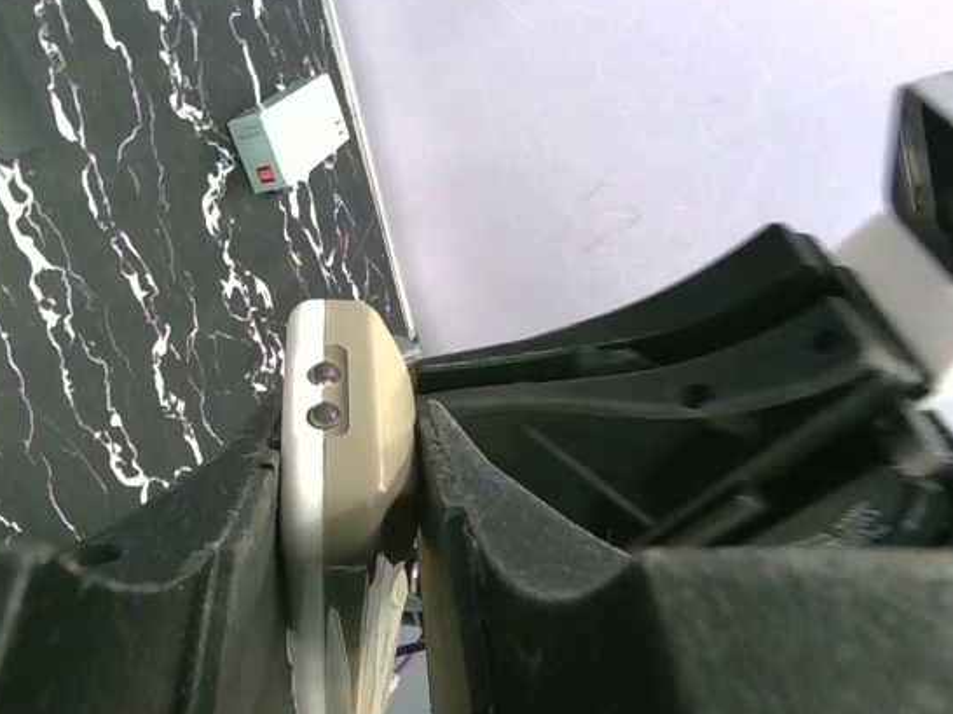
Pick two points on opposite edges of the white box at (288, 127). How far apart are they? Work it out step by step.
Actual size ≈ 6.0 cm
Opposite edges: (274, 97), (309, 173)
Size in the image = √((309 - 274)² + (173 - 97)²) = 84 px
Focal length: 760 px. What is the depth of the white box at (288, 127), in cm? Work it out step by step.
Depth = focal length · actual size / size in the image = 760 · 6.0 / 84 = 54.3 cm
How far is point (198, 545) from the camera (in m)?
0.078
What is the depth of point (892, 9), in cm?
56.6
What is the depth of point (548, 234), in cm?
74.5
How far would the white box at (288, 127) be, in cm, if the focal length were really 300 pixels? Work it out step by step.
Depth = focal length · actual size / size in the image = 300 · 6.0 / 84 = 21.4 cm
